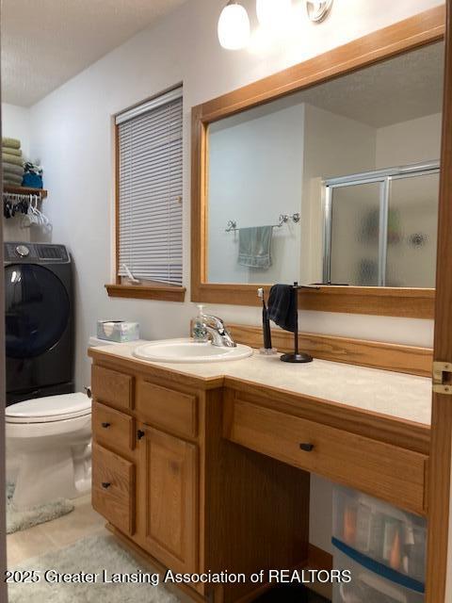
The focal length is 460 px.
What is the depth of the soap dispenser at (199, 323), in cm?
202.9
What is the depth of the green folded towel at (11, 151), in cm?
317.9
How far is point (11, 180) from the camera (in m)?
3.244
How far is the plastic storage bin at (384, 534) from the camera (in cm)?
123.3
